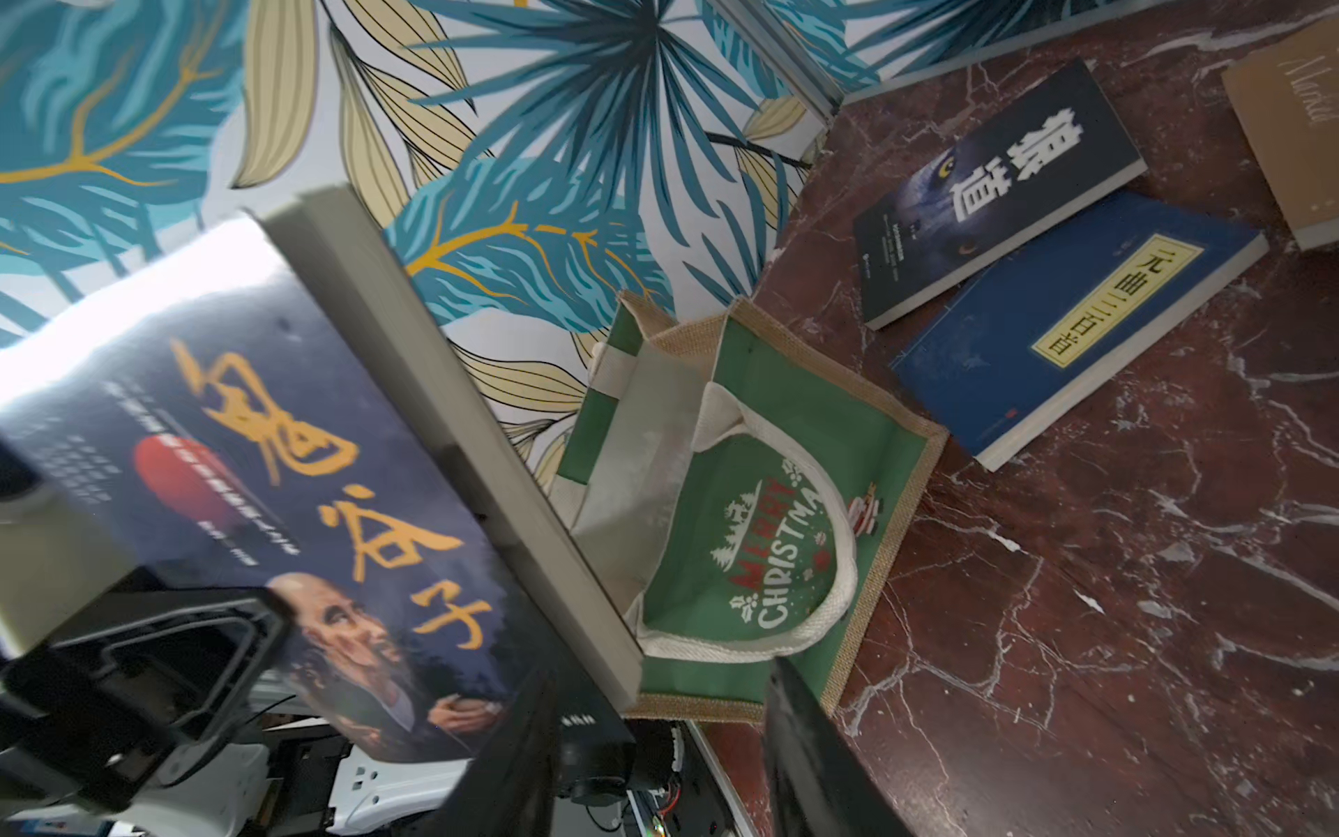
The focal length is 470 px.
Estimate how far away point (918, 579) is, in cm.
36.8
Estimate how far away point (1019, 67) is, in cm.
44.8
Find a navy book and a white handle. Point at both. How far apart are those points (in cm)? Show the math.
Navy book: pixel (1048, 323), depth ≈ 34.5 cm
White handle: pixel (727, 420), depth ≈ 27.5 cm
Gap across the image ≈ 25.5 cm
Depth gap = 34.5 - 27.5 = 7.0 cm
Straight-line distance = √(gap across the image² + depth gap²) = √(25.5² + 7.0²) = 26.4 cm
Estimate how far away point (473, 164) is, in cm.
54.9
